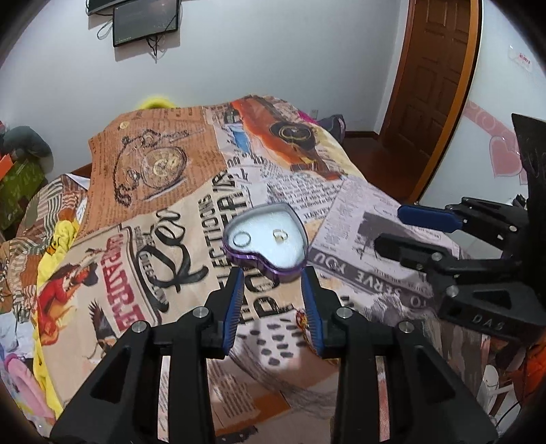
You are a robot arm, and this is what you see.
measured depth of the purple heart-shaped box at (262, 263) (cm): 22
measured distance the printed bedspread at (177, 259) to the purple heart-shaped box at (262, 263) (cm): 11
measured distance the point at (320, 110) to the point at (119, 255) (cm): 180
